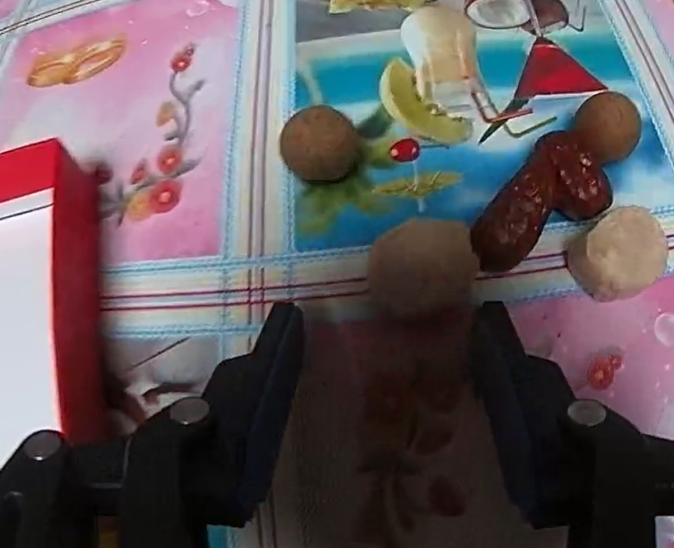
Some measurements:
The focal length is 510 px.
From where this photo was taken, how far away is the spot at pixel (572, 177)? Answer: 12.4 cm.
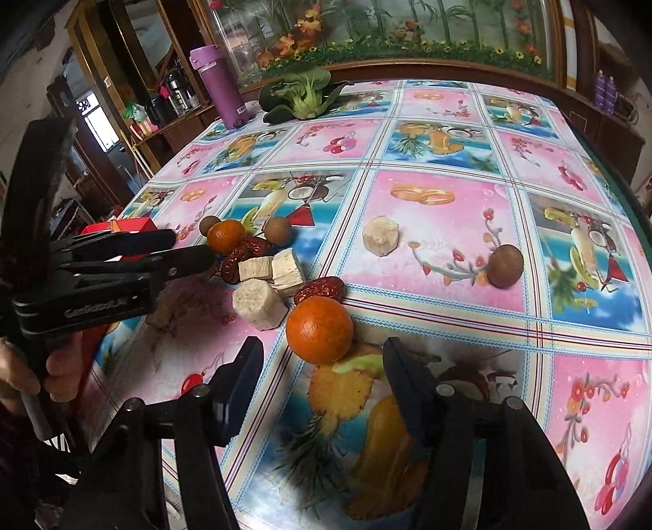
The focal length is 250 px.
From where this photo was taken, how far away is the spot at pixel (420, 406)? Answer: 6.4 cm.
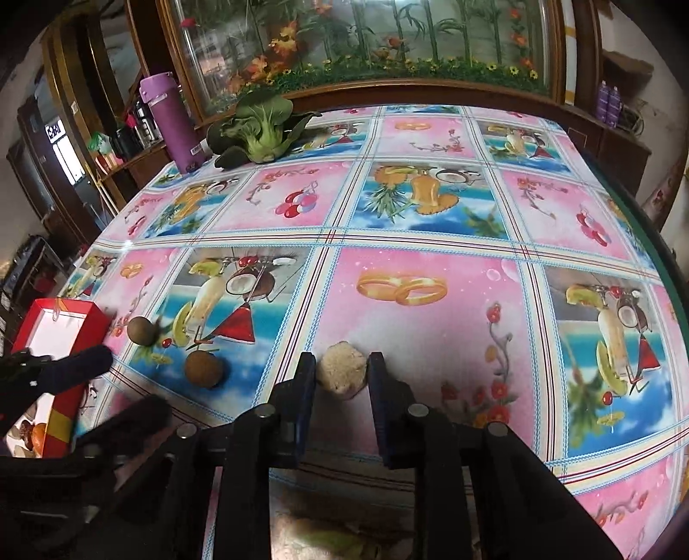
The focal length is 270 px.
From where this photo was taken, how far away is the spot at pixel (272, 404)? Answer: 8.5 cm.
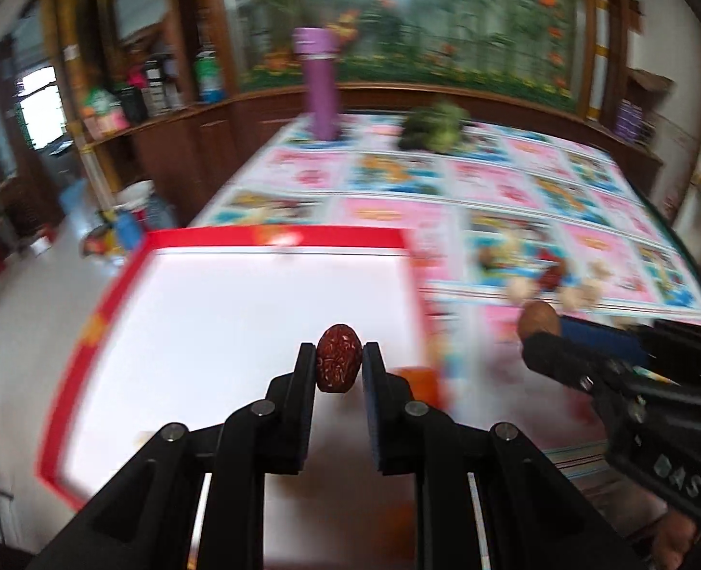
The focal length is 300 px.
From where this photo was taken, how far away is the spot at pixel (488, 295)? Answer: 23.9 cm.
